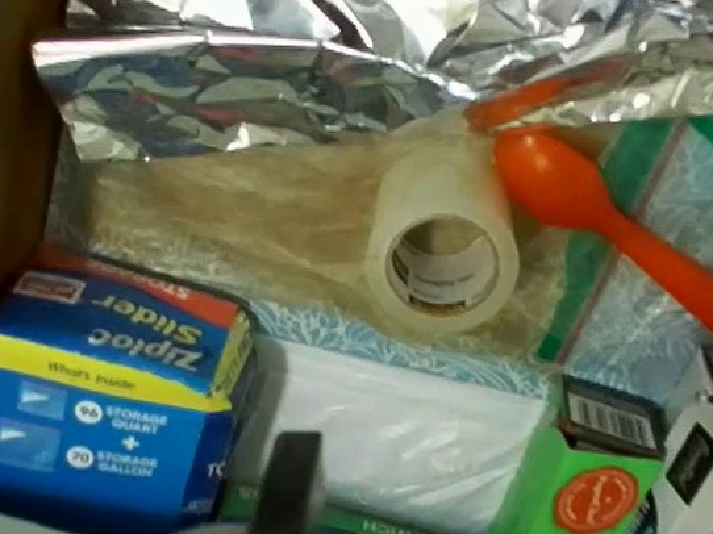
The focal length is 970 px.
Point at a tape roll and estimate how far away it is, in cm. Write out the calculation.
Location: (438, 247)
Edges: (420, 145), (454, 332)
Size in pixels = √((454 - 420)² + (332 - 145)²) = 190 px
True size ≈ 7.5 cm
Distance = focal length × true size / size in pixels = 970 × 7.5 / 190 = 38.3 cm
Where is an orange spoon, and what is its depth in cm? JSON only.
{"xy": [555, 184], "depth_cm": 38.1}
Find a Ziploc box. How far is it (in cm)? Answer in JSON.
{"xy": [111, 353], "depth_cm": 36.9}
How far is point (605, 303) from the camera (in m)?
0.418
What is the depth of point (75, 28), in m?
0.333
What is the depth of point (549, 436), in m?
0.413
